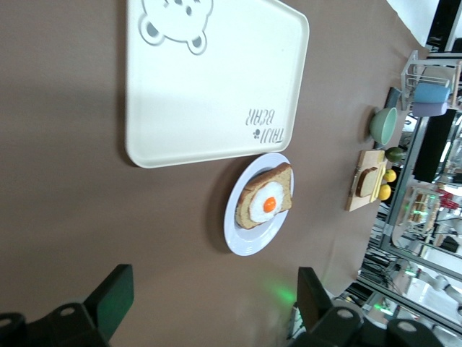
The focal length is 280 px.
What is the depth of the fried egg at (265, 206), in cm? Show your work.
Physical size: about 9.1 cm
Opposite edges: (257, 222), (278, 183)
Apparent size = sqrt((278 - 257)^2 + (222 - 183)^2) = 44 px
Distance from the camera = focal length * physical size / apparent size = 280 * 9.1 / 44 = 57.9 cm
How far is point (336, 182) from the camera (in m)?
0.911
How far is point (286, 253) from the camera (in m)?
0.791
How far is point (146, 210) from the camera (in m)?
0.408
